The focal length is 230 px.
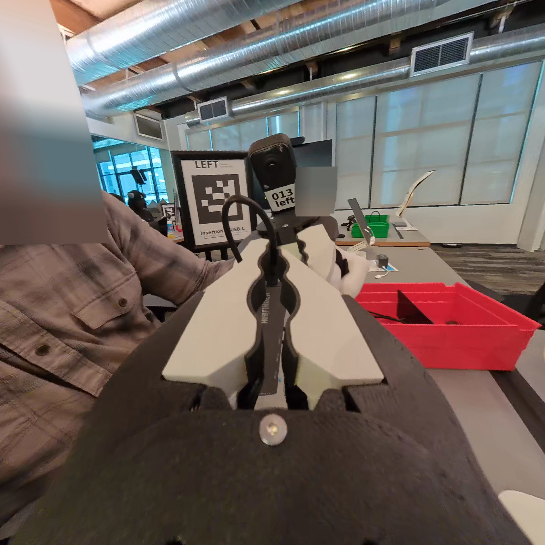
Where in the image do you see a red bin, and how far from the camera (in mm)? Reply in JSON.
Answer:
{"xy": [442, 327], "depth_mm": 395}

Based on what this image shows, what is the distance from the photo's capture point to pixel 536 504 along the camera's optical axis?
0.240 metres

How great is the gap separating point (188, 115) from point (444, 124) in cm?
486.5

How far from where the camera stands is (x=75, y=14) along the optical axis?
2855mm

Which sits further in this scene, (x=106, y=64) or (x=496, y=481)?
(x=106, y=64)

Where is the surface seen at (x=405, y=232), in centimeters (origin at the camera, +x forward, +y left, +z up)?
(206.2, -120.2, 36.2)

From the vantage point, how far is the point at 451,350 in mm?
415

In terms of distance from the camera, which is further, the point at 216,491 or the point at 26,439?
the point at 26,439

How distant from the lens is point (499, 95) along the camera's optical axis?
11.848 ft

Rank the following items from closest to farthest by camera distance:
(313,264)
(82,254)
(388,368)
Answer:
(388,368)
(313,264)
(82,254)

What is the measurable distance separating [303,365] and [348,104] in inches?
220.70

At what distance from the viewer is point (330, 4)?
2.379 metres

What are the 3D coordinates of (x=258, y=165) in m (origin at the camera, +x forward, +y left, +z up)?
(0.235, 0.014, 0.110)

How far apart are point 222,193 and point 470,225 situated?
514.4 centimetres

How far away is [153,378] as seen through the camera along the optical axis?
0.063m

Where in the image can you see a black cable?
(267,218)

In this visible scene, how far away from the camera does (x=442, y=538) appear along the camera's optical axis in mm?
37

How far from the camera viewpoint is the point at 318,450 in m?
0.047

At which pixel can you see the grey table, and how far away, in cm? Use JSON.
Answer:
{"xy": [481, 417], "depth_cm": 34.0}

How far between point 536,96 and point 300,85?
3.569 meters

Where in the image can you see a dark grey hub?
[270,327]
